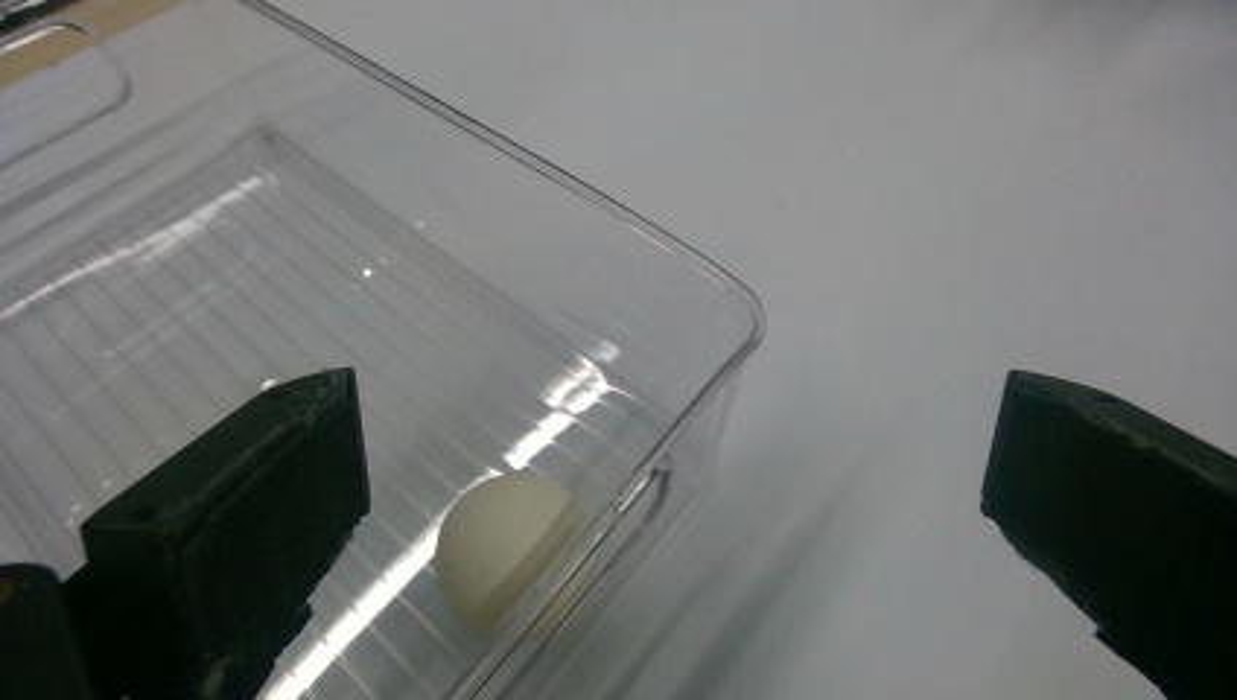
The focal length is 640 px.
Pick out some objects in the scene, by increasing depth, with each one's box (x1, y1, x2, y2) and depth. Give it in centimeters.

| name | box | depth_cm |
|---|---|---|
| white egg | [435, 470, 586, 636] | 16.0 |
| clear plastic bin | [0, 0, 761, 700] | 26.4 |

